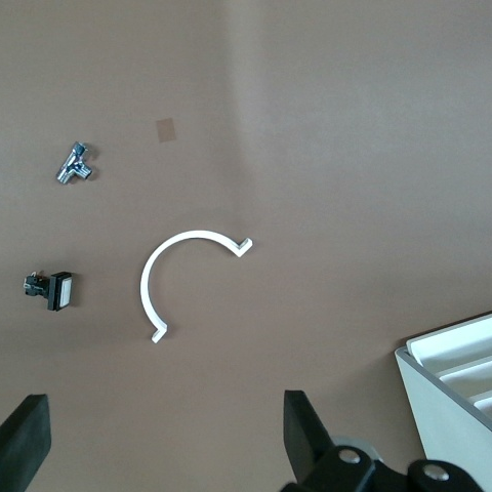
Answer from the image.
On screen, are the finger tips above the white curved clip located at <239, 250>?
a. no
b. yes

a

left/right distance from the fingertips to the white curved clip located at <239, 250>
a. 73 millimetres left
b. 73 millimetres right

b

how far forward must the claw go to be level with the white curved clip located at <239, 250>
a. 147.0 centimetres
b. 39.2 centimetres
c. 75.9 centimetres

b

